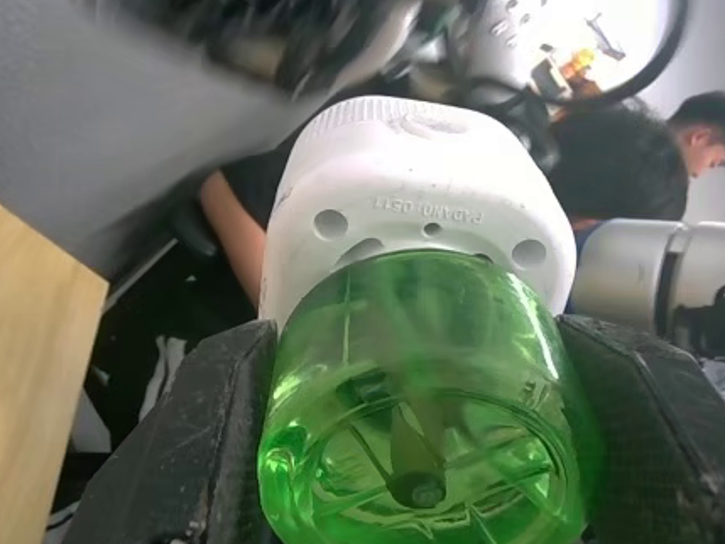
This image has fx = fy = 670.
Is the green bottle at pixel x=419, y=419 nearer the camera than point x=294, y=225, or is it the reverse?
The green bottle at pixel x=419, y=419.
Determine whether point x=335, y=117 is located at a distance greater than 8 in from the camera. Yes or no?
No.
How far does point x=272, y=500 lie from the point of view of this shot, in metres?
About 0.086 m.
